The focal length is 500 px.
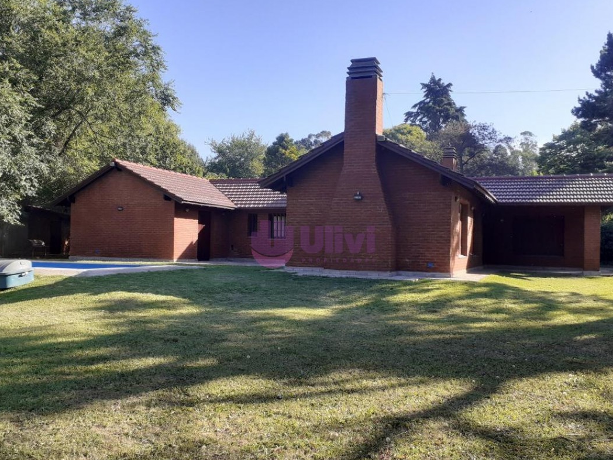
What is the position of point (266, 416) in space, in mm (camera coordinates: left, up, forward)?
(341, -1592, 4188)

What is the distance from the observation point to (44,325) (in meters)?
7.76

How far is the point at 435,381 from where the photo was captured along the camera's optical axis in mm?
5188

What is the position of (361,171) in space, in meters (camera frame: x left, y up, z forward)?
(-1.65, 1.73, 14.80)

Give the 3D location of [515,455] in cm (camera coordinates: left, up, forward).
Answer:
(-148, -160, 346)

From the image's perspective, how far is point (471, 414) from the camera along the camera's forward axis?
13.9 feet

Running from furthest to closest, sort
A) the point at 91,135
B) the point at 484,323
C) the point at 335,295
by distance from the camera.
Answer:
the point at 91,135, the point at 335,295, the point at 484,323

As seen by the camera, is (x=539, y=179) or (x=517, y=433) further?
(x=539, y=179)

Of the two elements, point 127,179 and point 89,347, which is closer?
point 89,347

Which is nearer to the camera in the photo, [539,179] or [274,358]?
[274,358]

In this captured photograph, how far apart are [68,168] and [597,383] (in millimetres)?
27887

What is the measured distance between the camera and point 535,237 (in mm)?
21147

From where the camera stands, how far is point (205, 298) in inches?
427

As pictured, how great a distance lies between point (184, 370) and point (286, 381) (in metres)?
1.20

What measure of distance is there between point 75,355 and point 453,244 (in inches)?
448

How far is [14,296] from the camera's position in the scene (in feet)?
35.3

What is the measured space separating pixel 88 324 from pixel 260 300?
381 centimetres

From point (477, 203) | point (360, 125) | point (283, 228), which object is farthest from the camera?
point (283, 228)

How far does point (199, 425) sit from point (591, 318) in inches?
313

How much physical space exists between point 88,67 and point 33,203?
7.84m

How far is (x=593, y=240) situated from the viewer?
63.2ft

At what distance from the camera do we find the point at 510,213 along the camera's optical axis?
2144cm

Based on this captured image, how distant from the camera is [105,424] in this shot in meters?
3.98
